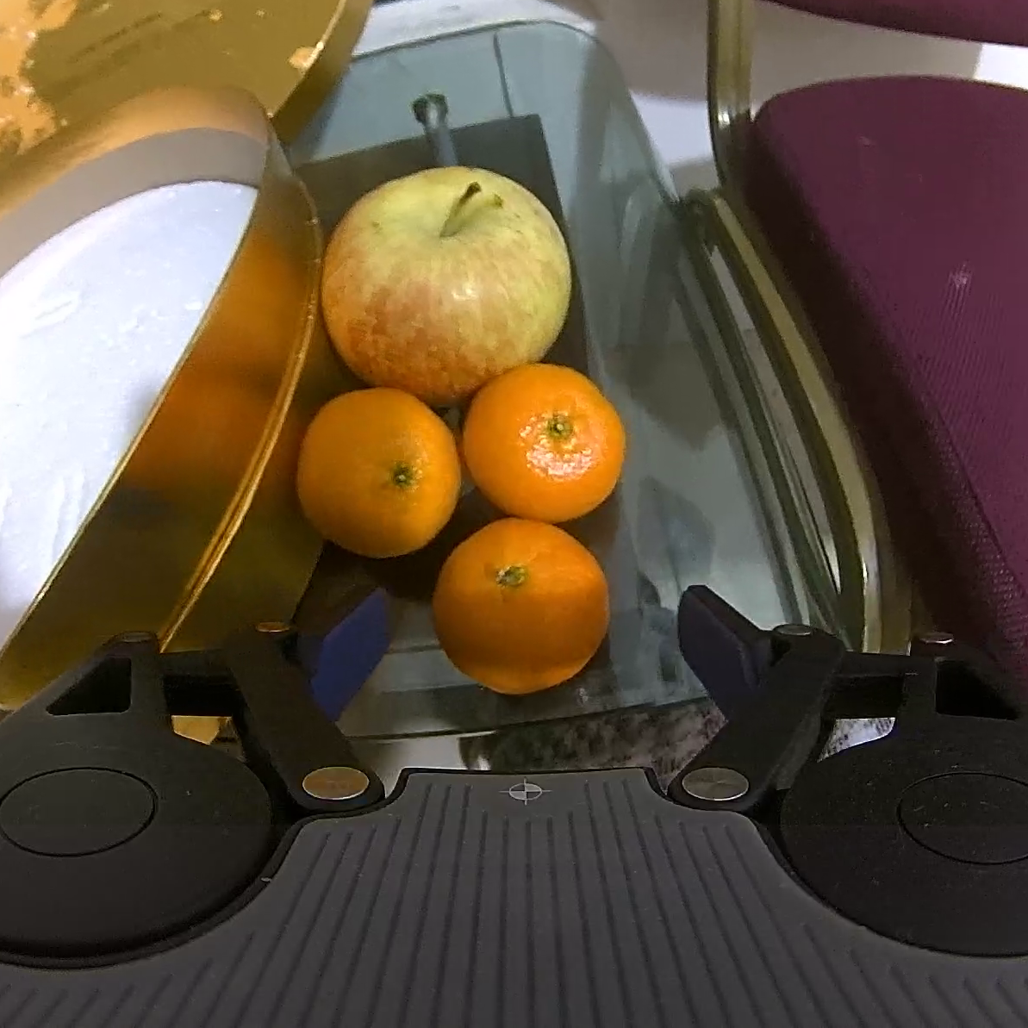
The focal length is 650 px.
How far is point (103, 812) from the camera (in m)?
0.05
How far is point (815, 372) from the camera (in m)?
0.24
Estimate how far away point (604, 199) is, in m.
0.35
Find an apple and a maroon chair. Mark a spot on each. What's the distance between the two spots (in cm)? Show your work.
Apple: pixel (446, 283), depth ≈ 16.8 cm
Maroon chair: pixel (993, 357), depth ≈ 20.0 cm
Offset across the image ≈ 20.0 cm
Depth offset = 20.0 - 16.8 = 3.2 cm
Total distance = √(offset across the image² + depth offset²) = √(20.0² + 3.2²) = 20.3 cm
